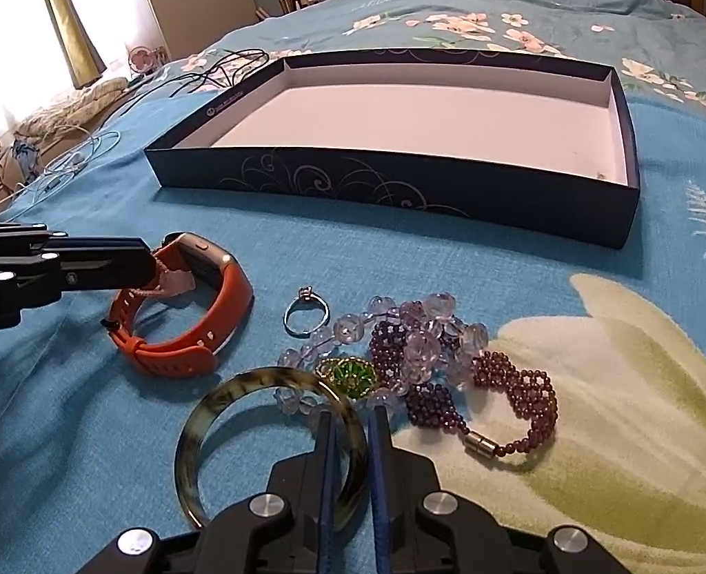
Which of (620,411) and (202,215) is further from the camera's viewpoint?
(202,215)

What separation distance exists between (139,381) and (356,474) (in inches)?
4.03

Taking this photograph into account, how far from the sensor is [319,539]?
0.226 feet

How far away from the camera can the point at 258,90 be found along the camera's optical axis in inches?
13.81

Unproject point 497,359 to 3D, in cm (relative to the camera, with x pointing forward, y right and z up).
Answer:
(13.4, 4.8, -2.4)

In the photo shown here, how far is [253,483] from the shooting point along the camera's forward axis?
0.120m

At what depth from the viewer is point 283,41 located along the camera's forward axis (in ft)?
3.281

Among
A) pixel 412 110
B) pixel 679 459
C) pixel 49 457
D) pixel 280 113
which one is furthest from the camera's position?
pixel 280 113

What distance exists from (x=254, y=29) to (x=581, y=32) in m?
0.967

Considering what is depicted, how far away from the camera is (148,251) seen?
175 mm

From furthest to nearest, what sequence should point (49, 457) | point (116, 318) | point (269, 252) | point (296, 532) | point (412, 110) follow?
1. point (412, 110)
2. point (269, 252)
3. point (116, 318)
4. point (49, 457)
5. point (296, 532)

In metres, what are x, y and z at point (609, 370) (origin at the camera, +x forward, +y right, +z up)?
(0.121, 0.086, -0.026)

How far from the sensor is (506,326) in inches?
5.67

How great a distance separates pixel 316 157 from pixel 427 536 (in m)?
0.177

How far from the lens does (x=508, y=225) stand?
0.595ft

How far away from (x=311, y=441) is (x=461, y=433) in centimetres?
4.7

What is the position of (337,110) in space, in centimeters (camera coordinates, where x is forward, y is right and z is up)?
(30.9, -1.2, 13.7)

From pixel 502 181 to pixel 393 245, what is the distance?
0.182ft

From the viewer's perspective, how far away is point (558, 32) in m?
0.711

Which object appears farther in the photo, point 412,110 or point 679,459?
point 412,110

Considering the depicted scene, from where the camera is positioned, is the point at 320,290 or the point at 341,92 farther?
the point at 341,92

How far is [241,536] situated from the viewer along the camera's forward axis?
0.065m

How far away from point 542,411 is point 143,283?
164 mm
